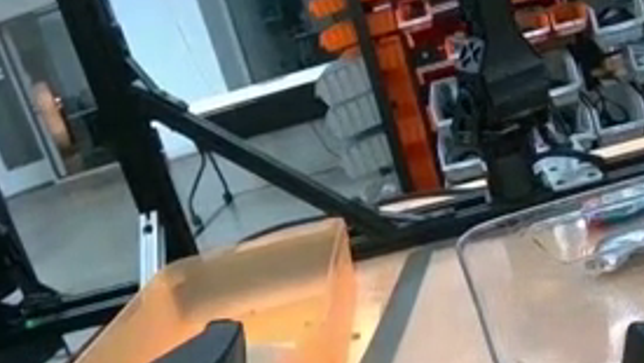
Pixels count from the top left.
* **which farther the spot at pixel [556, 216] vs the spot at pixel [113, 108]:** the spot at pixel [113, 108]
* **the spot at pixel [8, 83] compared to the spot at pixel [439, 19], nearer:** the spot at pixel [439, 19]
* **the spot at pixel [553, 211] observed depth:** 67 centimetres
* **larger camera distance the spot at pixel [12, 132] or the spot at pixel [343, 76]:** the spot at pixel [12, 132]
